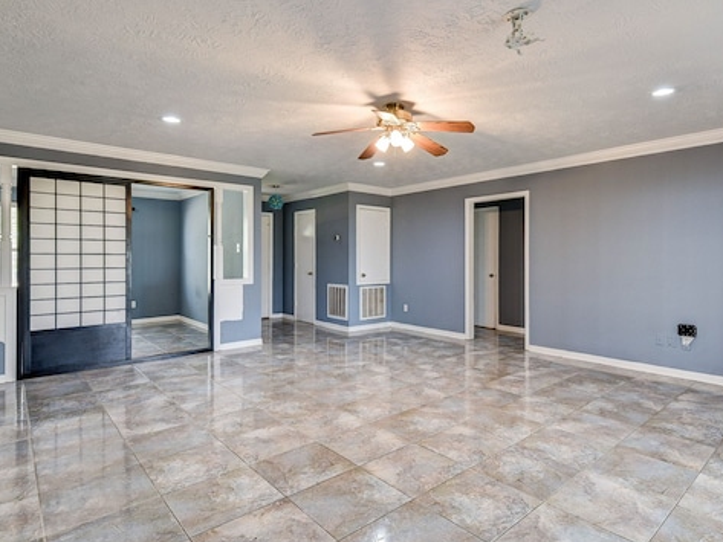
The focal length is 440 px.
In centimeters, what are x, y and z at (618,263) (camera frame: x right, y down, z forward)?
(307, -9, 497)

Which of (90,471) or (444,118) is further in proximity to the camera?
(444,118)

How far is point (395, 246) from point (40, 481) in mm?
6039

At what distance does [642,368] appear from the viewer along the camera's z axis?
474 centimetres

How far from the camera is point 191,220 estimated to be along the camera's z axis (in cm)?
864

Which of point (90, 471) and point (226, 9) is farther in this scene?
point (90, 471)

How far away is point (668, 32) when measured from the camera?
233 cm

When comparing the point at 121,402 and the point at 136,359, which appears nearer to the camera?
the point at 121,402

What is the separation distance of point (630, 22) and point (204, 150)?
4.50m

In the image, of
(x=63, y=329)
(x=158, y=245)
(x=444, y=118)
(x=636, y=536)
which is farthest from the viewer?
(x=158, y=245)

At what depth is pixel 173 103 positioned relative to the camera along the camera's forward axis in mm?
3751

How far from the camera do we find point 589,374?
15.3 feet

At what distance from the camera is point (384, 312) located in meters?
8.01

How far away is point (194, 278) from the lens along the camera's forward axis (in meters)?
8.56

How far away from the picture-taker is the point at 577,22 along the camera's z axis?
7.42 feet

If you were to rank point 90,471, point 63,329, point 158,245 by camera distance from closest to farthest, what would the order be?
point 90,471 → point 63,329 → point 158,245

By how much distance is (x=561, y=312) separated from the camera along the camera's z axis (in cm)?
553

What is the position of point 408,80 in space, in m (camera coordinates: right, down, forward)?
(0.35, -1.35, 3.08)

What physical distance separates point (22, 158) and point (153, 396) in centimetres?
292

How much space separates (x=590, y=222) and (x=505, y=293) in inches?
109

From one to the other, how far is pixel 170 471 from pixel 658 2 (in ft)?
12.3

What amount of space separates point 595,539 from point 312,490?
56.9 inches

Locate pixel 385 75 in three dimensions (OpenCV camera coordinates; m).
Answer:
(0.18, -1.35, 3.02)
